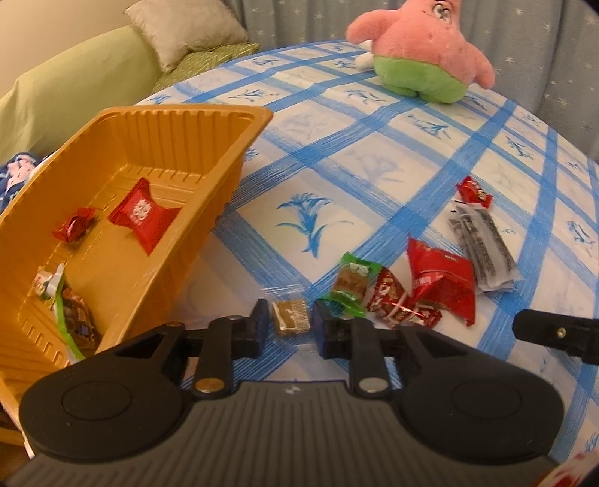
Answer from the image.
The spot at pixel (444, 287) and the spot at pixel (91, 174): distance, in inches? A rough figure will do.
Just about 13 inches.
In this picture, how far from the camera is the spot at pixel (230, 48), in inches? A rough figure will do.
It's roughly 35 inches from the lens.
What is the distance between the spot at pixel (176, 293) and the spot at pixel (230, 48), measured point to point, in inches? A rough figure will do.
My estimate is 42 inches.
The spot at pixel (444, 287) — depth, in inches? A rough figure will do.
Maybe 6 inches.
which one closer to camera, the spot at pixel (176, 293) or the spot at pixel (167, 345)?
The spot at pixel (167, 345) is nearer the lens.
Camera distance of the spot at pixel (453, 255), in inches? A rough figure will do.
Depth: 6 inches.
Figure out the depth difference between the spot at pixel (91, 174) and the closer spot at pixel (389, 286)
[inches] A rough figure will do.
Around 3 inches deeper.
